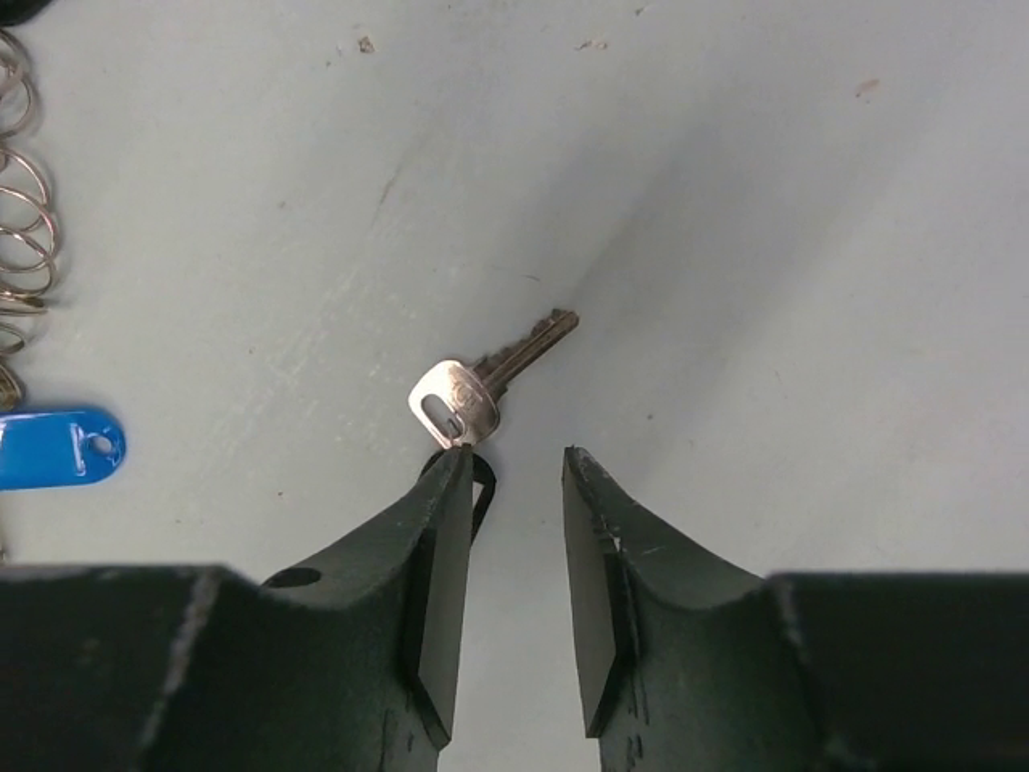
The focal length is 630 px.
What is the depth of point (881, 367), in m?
0.189
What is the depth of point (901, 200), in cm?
18.0
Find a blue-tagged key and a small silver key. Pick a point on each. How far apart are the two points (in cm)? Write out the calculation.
Blue-tagged key: at (52, 449), depth ≈ 17.9 cm
Small silver key: at (455, 398), depth ≈ 18.7 cm
Difference in the image plane ≈ 11.6 cm
Depth difference = 18.7 − 17.9 = 0.8 cm
Total distance = √(difference in the image plane² + depth difference²) = √(11.6² + 0.8²) = 11.6 cm
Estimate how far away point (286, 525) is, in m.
0.193
